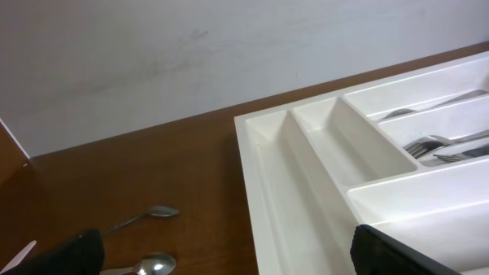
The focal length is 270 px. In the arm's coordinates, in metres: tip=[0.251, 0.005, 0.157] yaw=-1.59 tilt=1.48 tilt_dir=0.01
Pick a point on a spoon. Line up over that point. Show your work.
Spoon: at (155, 267)
Spot straight below the gripper: below the picture
Error right in the picture ~ -0.120 m
Error up in the picture ~ 0.111 m
Picture right, in the arm's axes = (cos(yaw), sin(yaw)) = (cos(-1.59), sin(-1.59)) = (-0.019, -1.000)
Picture up, in the arm's axes = (-sin(yaw), cos(yaw)) = (1.000, -0.019)
Move = error right * picture right + error up * picture up = -0.120 * (-0.019, -1.000) + 0.111 * (1.000, -0.019) = (0.113, 0.118) m
New position = tip + move = (0.251, 0.005) + (0.113, 0.118) = (0.364, 0.123) m
Length of the move = sqrt(0.113**2 + 0.118**2) = 0.163 m
Already lined up (within 0.02 m)? 0.163 >= 0.02, so no
